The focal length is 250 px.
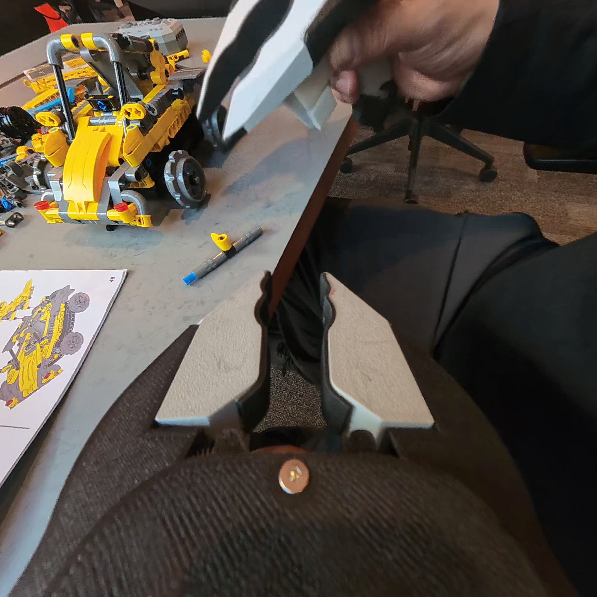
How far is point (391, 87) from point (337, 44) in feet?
0.248

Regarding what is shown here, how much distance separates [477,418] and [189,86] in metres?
0.285

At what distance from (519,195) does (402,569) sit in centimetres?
146.6

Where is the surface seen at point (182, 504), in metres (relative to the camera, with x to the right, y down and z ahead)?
(-0.021, 0.037, 0.046)

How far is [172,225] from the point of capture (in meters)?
0.200

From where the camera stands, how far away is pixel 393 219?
30.2 centimetres

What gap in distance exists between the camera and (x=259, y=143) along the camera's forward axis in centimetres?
24.9

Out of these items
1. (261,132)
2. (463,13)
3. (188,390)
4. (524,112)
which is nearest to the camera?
(188,390)

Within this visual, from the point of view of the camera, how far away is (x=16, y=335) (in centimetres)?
15.9

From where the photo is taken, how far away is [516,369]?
0.136m

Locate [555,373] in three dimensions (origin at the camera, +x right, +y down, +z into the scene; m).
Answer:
(0.117, 0.034, 0.117)

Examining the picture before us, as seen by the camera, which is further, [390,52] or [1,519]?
[390,52]

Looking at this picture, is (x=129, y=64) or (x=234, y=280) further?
(x=129, y=64)

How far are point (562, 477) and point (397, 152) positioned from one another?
4.947 ft

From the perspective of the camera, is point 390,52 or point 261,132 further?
point 261,132

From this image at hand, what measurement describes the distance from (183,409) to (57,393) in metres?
0.124

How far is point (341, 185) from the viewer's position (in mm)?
1224

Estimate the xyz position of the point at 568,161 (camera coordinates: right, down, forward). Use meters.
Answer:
(0.264, -0.134, 0.251)

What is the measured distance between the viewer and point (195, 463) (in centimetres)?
5.2

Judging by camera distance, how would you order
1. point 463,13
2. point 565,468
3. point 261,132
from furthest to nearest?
point 261,132, point 463,13, point 565,468

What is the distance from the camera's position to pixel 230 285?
0.165 m

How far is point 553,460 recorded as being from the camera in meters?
0.109

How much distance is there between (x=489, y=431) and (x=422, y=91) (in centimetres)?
23.6
